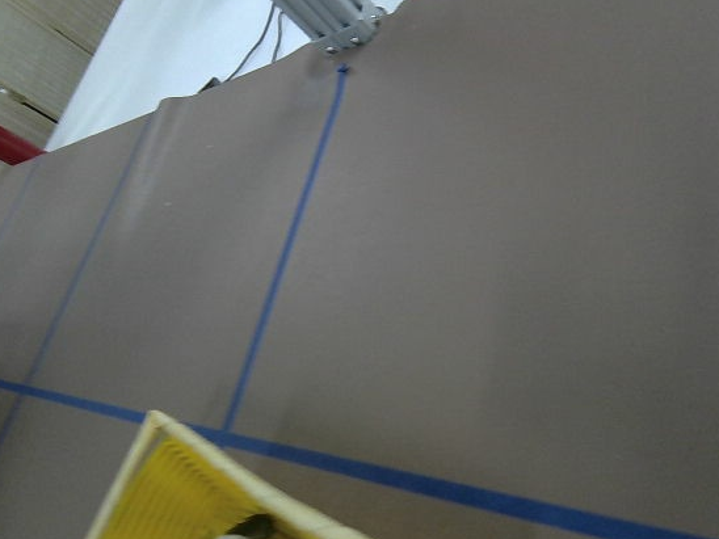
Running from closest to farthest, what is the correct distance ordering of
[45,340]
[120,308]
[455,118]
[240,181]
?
[455,118] < [240,181] < [120,308] < [45,340]

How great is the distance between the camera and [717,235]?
0.300 metres

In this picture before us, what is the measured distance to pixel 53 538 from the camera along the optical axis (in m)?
0.602

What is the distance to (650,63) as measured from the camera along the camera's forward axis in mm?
365

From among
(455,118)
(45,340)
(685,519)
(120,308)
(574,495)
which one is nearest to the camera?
(685,519)

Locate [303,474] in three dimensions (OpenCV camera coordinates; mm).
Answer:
(-38, 141, 420)

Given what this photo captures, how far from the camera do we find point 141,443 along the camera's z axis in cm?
41.9

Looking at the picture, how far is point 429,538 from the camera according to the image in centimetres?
33.7

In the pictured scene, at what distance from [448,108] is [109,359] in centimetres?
45.9

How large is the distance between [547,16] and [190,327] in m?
0.417

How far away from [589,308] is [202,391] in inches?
13.62

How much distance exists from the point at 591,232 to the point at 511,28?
0.200m

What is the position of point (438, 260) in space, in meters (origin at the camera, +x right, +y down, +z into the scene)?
(0.055, -0.006, 0.417)

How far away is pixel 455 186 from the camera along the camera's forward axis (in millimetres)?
433

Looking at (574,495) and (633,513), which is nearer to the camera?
(633,513)

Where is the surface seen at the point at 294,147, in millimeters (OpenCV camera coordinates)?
(-64, -121, 600)

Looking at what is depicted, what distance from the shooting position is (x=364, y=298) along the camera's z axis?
45.1 centimetres

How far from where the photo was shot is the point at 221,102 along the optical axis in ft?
2.479

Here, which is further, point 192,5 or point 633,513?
point 192,5

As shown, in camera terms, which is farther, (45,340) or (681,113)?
(45,340)

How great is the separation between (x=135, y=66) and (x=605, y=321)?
116.2 cm

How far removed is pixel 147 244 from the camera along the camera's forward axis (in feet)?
2.395
